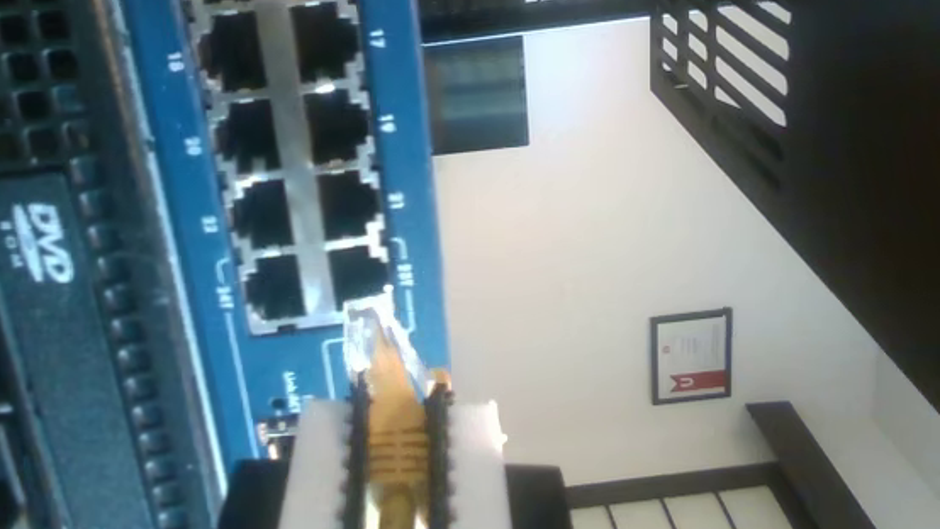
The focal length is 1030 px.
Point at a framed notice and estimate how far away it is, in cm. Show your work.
Pixel: (689, 345)
Edge pixels: (653, 357), (731, 356)
Size in the image = sqrt((731 - 653)^2 + (357 - 356)^2) = 78 px
Physical size: about 31.0 cm
Distance = focal length * physical size / size in the image = 1030 * 31.0 / 78 = 409.4 cm
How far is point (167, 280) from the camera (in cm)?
16.7
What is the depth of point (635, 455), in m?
4.05
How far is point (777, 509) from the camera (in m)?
3.82
